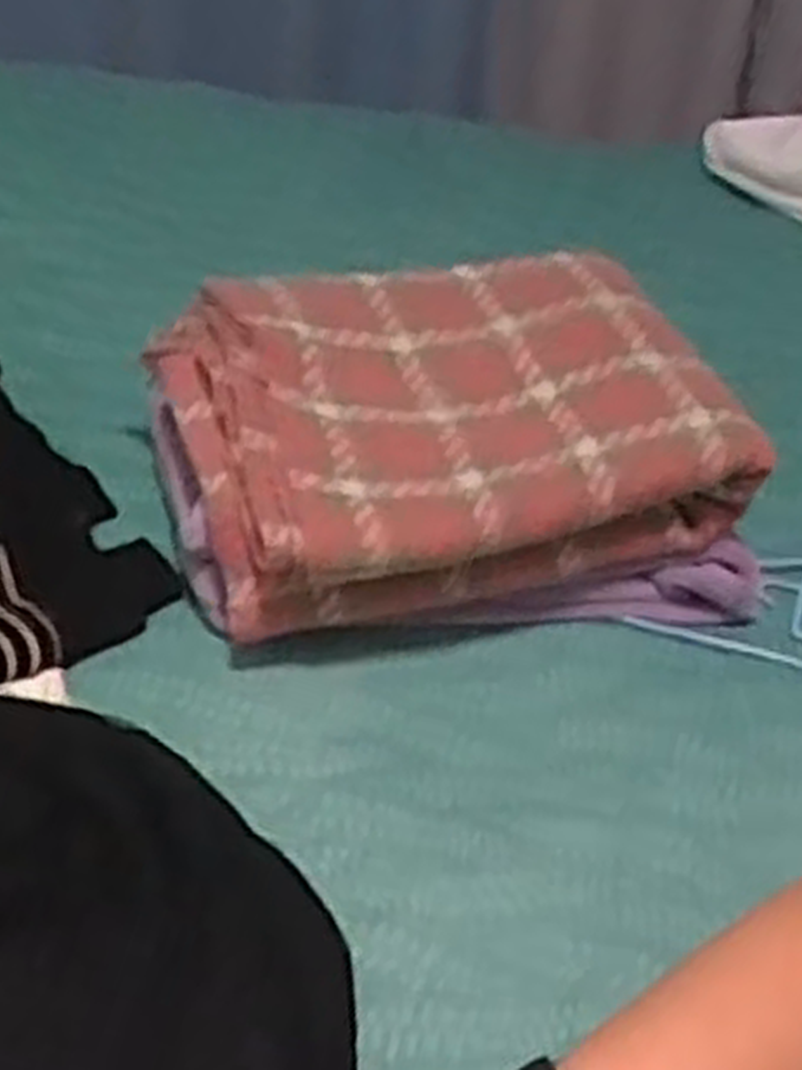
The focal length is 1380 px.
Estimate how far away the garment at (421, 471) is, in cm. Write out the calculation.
Edges: (172, 515), (768, 436)
True span ≈ 37.3 cm
Span in pixels = √((768 - 172)² + (515 - 436)²) = 601 px
Depth = focal length · true span / span in pixels = 1380 · 37.3 / 601 = 85.6 cm
